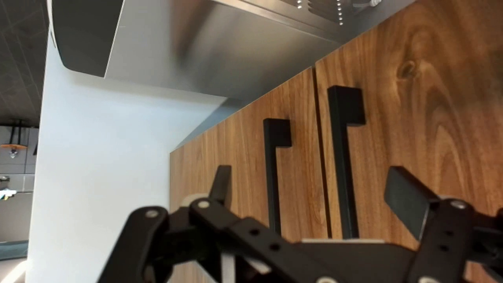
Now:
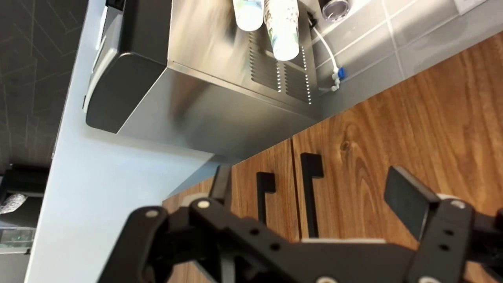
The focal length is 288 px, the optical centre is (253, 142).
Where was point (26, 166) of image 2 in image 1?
hidden
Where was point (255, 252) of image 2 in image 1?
on the gripper
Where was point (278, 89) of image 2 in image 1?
[298, 5]
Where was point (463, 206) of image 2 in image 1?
on the gripper
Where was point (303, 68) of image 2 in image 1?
out of view
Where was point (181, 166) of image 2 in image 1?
[190, 113]
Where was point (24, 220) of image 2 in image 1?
hidden
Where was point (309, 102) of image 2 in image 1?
[340, 22]
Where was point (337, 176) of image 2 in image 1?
[390, 122]
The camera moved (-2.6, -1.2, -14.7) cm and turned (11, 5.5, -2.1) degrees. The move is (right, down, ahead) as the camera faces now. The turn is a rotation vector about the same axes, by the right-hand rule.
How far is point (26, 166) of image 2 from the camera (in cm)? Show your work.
Match in image 1: hidden, so can't triangulate
Depth ~ 440.6 cm
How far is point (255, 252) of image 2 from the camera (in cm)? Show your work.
Match in image 1: it moves with the camera, so can't triangulate
Depth ~ 8.2 cm
